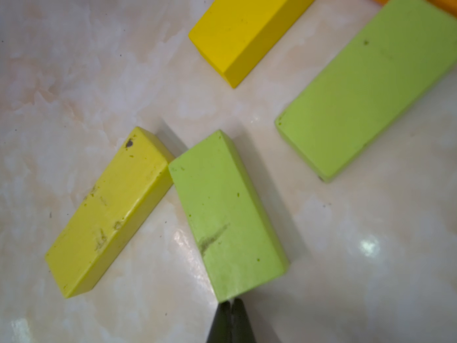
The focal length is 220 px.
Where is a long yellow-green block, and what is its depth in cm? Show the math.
Pixel: (110, 211)
Opposite edges: (60, 289), (162, 143)
Size in pixels = √((162 - 60)² + (289 - 143)²) = 178 px
Physical size ≈ 9.1 cm
Depth = focal length × physical size / size in pixels = 220 × 9.1 / 178 = 11.2 cm
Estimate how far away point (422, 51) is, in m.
0.072
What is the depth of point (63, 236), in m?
0.120
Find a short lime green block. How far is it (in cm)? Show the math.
Pixel: (227, 215)
Opposite edges: (191, 148), (256, 286)
Size in pixels = √((256 - 191)² + (286 - 148)²) = 153 px
Physical size ≈ 5.8 cm
Depth = focal length × physical size / size in pixels = 220 × 5.8 / 153 = 8.3 cm
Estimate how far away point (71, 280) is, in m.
0.115
